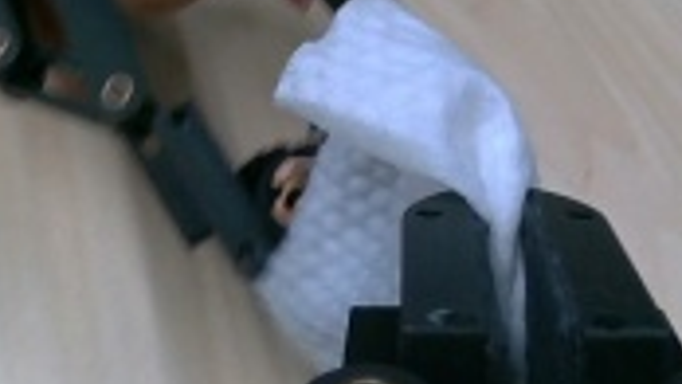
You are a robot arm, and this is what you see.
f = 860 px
nearer to lens (the spot at pixel x=92, y=197 / the spot at pixel x=386, y=92) ... the spot at pixel x=386, y=92
the spot at pixel x=237, y=37 depth from viewpoint ... 27.5cm
estimated 3D distance, the spot at pixel x=386, y=92 to the spot at pixel x=92, y=197 ... 14.1cm
depth to the spot at pixel x=205, y=68 ... 26.5cm
closer one (the spot at pixel x=393, y=64, the spot at pixel x=480, y=268) ... the spot at pixel x=480, y=268
Euclidean the spot at pixel x=480, y=268–the spot at pixel x=393, y=64 ... 4.0cm
depth to the spot at pixel x=542, y=280 ... 8.5cm
